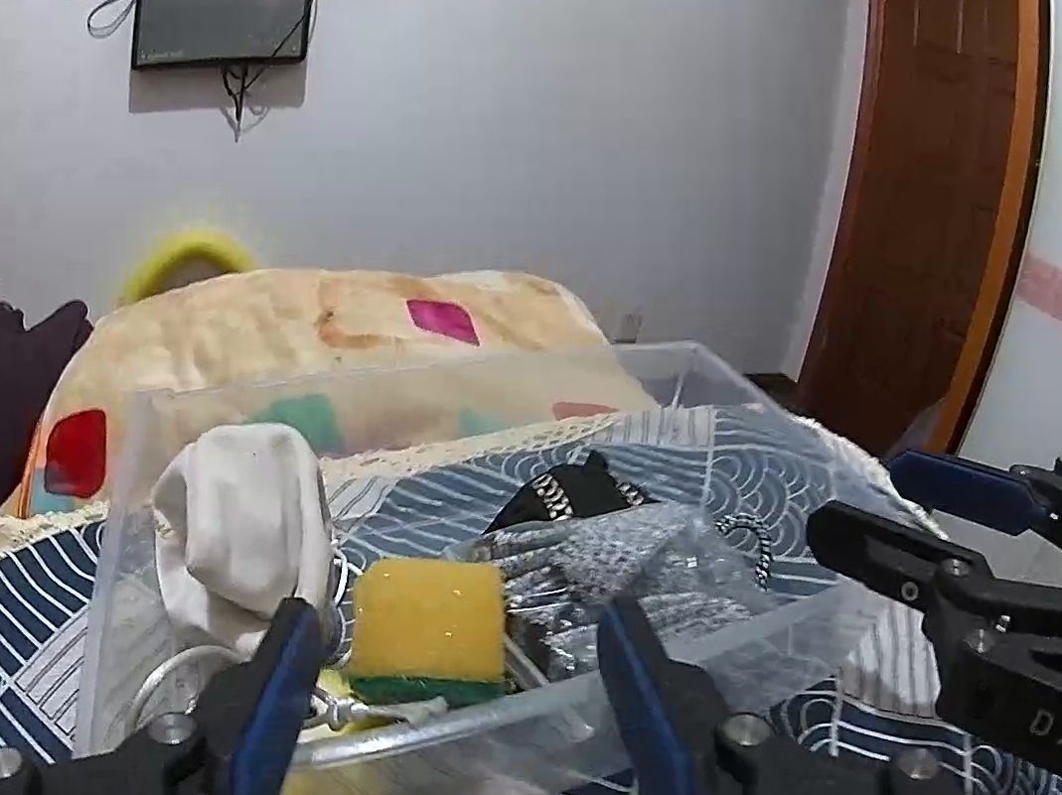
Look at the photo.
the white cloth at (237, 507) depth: 161mm
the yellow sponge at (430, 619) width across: 31mm
